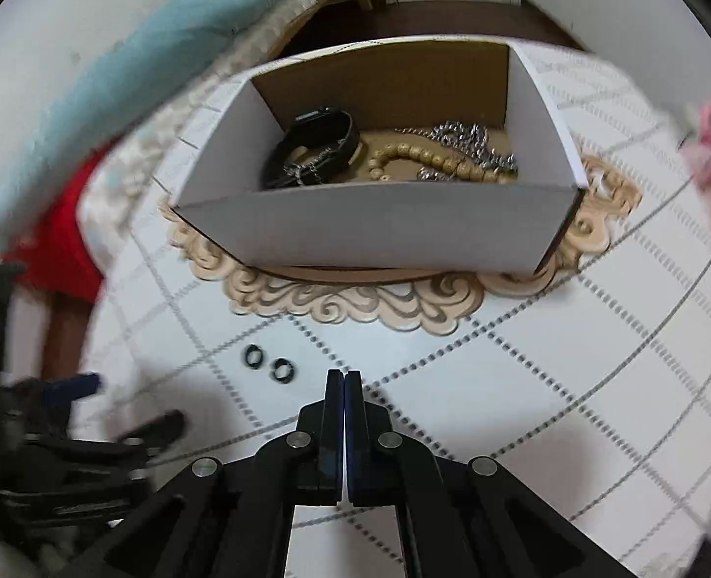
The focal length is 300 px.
<question>Depth estimate for the open white cardboard box located at (375, 234), please. (Unit: millimetres)</question>
<answer>131 millimetres</answer>
<question>what is distance of pixel (297, 49) to the camera
(Unit: millimetres)</question>
<answer>1271 millimetres</answer>
<question>how far apart the open white cardboard box located at (375, 234) and pixel (366, 503)
(Unit: millimetres)</question>
<answer>104 millimetres</answer>
<question>Which one is more distant from the lens: pixel (337, 272) or pixel (366, 503)?</question>
<answer>pixel (337, 272)</answer>
<question>Estimate the distance between the camera and pixel (316, 323). (Unit: millimetres)</question>
<answer>163 millimetres</answer>
<question>Pixel (199, 103) or pixel (207, 409), which one's closer?</question>
<answer>pixel (207, 409)</answer>
<question>Please report the distance between the lens and pixel (352, 455). (Unit: millimetres)</question>
<answer>75 millimetres</answer>
